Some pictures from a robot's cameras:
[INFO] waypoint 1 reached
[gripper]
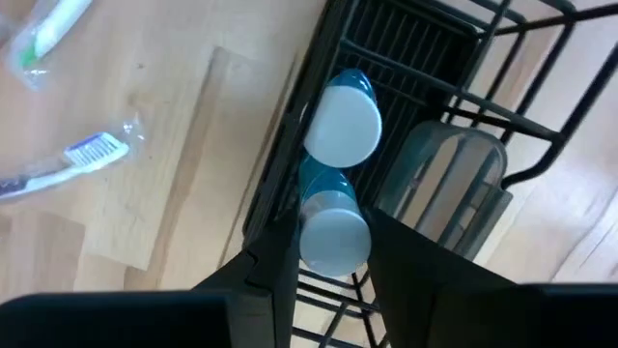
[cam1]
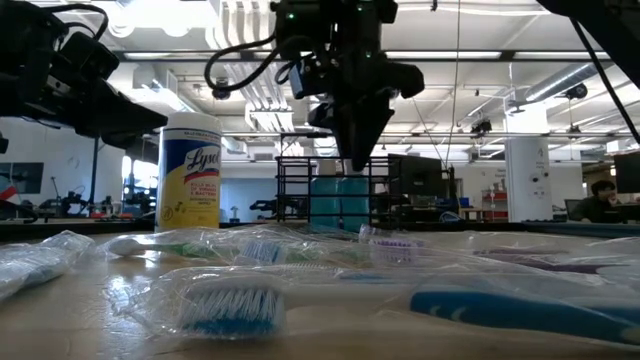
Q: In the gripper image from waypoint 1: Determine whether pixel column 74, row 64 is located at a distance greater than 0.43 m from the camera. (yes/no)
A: No
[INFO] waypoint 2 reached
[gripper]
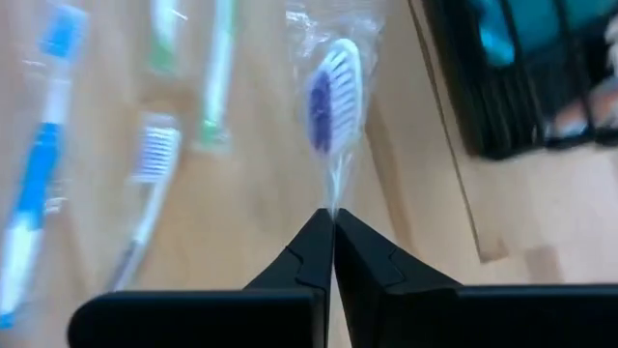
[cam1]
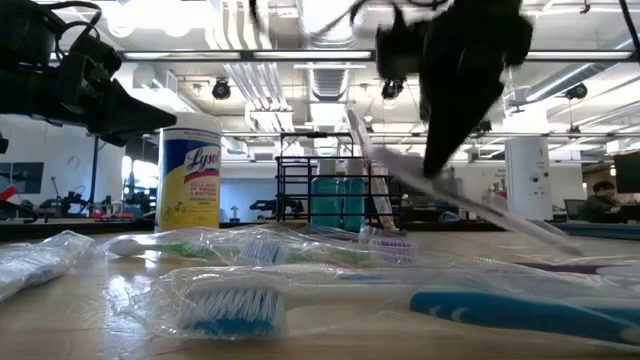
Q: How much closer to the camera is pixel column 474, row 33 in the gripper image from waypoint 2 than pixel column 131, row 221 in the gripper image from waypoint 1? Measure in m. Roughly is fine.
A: 0.05
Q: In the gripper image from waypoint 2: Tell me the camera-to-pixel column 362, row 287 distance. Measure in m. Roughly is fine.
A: 0.07
